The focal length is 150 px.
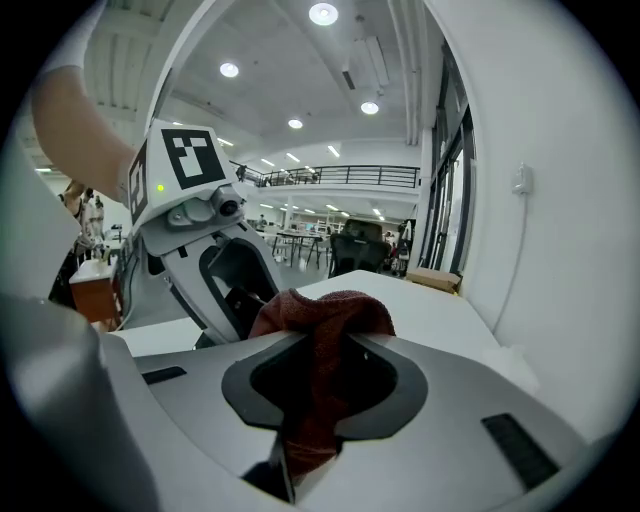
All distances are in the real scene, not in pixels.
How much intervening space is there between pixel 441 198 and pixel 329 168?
453.7cm

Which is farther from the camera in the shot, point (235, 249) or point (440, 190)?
point (440, 190)

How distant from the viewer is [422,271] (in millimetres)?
862

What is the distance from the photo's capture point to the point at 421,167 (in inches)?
142.16

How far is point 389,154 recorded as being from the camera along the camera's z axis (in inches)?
182.74

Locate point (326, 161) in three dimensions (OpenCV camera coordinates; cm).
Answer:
(-4.5, -383.2, 569.9)

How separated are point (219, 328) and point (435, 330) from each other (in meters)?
0.461

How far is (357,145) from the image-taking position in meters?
4.940

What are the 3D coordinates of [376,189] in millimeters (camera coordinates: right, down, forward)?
(1742, -2287, 5001)

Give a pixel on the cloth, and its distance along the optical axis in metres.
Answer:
(322,335), 0.094 metres

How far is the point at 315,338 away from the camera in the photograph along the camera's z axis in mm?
94

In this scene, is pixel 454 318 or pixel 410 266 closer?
pixel 454 318

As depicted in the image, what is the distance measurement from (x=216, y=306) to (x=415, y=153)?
6.301m

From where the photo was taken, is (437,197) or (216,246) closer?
(216,246)

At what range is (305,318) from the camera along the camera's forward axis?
96mm

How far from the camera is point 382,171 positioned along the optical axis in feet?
15.993

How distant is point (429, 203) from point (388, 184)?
68.94 inches

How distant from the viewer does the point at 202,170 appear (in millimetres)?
95
